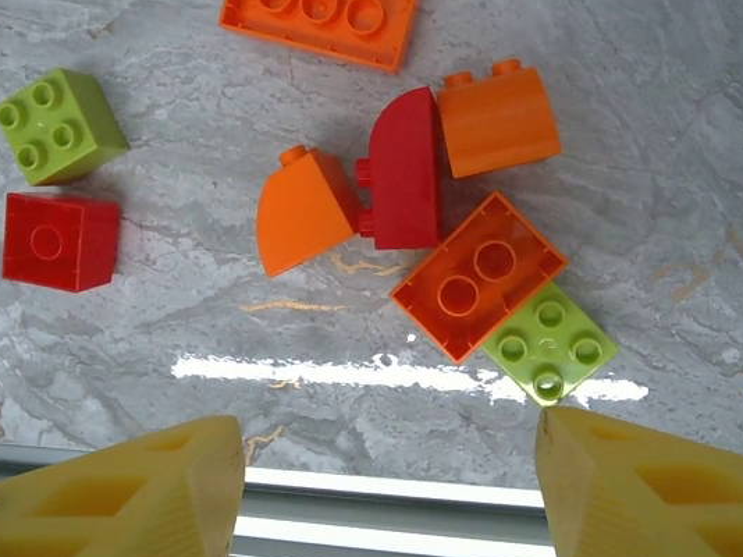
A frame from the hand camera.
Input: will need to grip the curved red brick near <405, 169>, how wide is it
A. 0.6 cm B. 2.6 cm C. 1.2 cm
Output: B
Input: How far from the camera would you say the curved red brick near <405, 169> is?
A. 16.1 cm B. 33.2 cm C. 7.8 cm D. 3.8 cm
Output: A
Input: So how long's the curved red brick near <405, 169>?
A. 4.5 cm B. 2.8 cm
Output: A
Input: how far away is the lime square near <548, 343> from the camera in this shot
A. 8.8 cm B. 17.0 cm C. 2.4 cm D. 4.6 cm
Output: B
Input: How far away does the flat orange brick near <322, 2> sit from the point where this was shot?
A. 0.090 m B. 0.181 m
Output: B
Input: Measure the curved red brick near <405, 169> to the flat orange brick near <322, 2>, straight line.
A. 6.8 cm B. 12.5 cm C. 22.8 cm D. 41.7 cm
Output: A
